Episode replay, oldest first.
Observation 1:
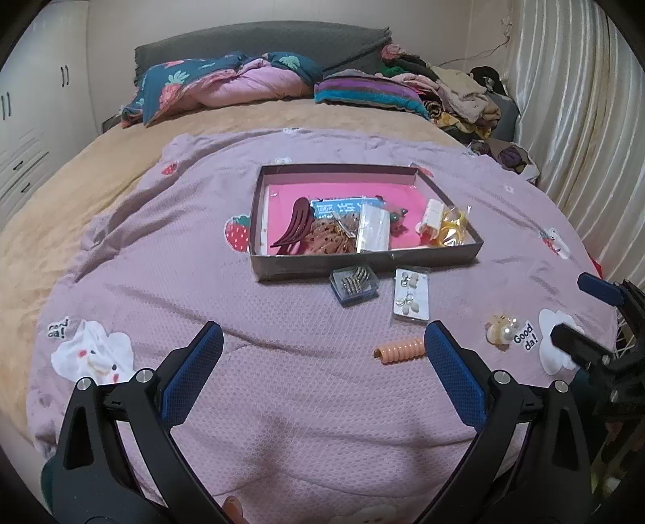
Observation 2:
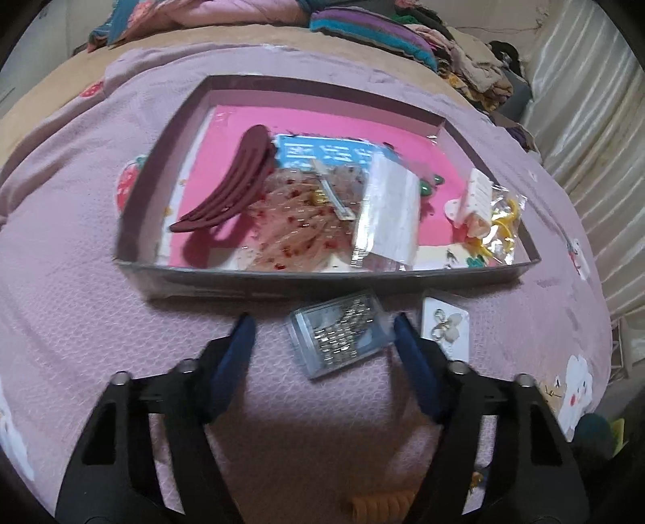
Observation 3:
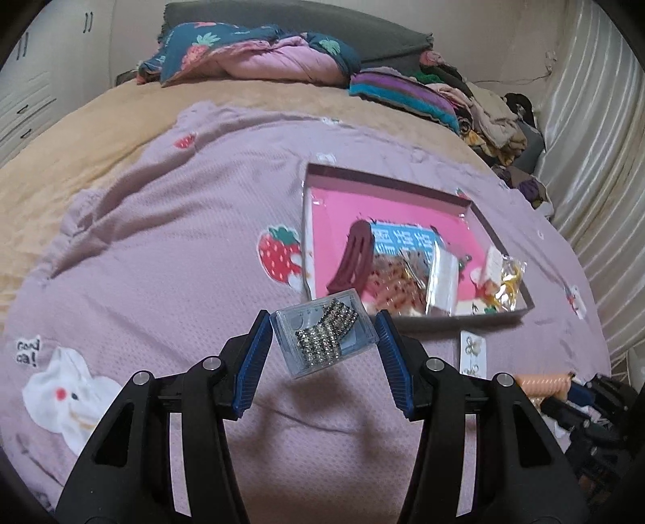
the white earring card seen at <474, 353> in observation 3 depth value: 20.0 cm
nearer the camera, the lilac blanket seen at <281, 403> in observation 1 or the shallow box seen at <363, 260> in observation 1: the lilac blanket
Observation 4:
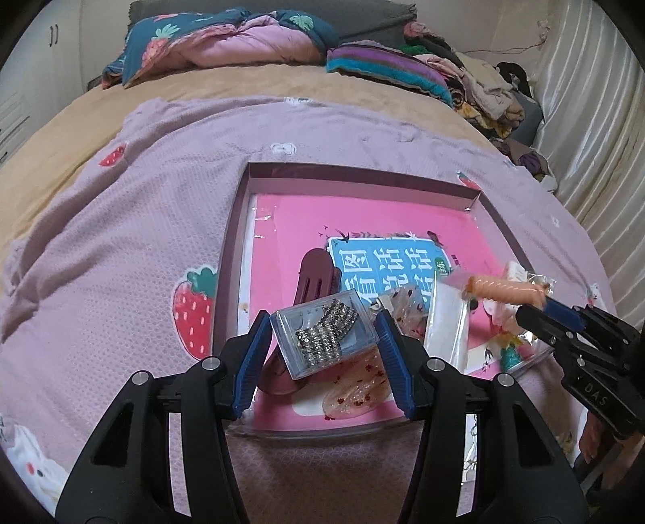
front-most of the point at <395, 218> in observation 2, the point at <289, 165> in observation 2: the point at <395, 218> in observation 2
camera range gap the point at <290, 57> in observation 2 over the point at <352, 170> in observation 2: 18.3 cm
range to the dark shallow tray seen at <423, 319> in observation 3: 19.5 cm
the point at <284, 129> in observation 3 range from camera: 45.5 cm
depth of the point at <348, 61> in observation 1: 153.5 cm
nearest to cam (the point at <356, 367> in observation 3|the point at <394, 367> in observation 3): the point at <394, 367> in observation 3
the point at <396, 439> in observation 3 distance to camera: 15.0 cm
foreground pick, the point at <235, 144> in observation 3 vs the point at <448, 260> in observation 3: the point at <448, 260> in observation 3
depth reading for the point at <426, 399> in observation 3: 6.3 cm
